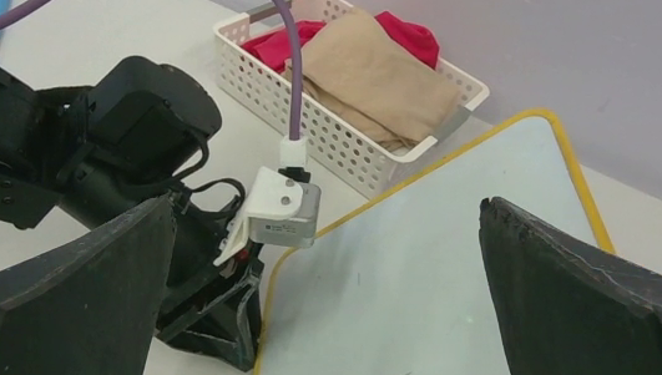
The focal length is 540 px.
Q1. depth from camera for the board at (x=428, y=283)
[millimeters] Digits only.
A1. 330

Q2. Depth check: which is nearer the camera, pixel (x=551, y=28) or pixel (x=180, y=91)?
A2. pixel (x=180, y=91)

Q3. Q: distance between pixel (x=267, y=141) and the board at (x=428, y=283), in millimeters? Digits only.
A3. 353

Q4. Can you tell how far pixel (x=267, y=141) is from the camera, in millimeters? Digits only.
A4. 637

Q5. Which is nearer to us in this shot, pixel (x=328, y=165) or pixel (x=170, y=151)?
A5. pixel (x=170, y=151)

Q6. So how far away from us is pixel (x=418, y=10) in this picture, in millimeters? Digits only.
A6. 711

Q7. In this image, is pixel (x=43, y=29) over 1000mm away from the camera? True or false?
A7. false

